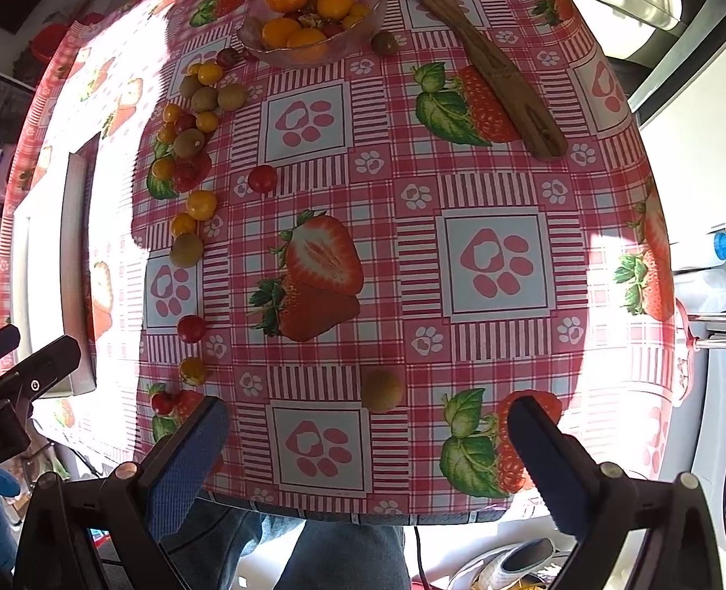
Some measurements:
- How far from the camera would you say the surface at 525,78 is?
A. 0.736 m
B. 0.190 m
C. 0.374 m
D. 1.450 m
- B. 0.190 m
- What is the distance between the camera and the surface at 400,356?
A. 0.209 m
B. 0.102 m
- A. 0.209 m
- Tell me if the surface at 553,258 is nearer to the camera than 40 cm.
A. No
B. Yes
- B. Yes
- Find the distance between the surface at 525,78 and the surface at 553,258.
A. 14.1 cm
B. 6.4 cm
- A. 14.1 cm
